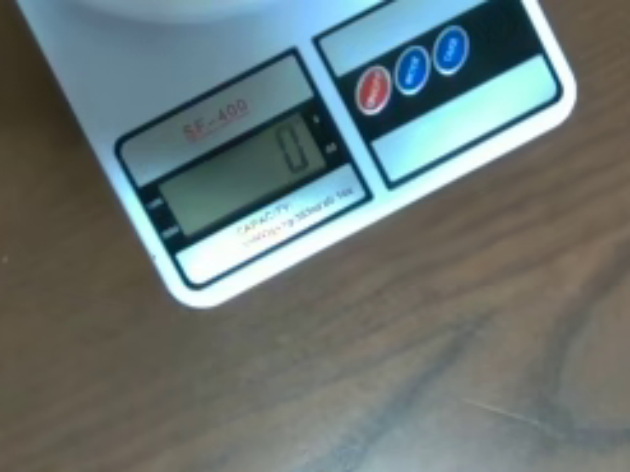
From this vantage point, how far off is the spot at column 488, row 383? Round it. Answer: Its depth is about 28 centimeters.
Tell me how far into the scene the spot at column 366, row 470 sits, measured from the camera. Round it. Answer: About 28 centimeters from the camera.
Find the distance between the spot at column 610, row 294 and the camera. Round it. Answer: Around 29 centimeters.
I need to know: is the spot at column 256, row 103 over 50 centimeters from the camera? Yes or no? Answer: no
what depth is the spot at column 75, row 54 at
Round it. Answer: Close to 27 centimeters.
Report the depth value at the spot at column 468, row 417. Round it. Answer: Around 28 centimeters.
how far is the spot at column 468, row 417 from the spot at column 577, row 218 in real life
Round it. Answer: Looks like 8 centimeters.
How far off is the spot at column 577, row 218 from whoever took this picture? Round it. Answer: Approximately 29 centimeters.
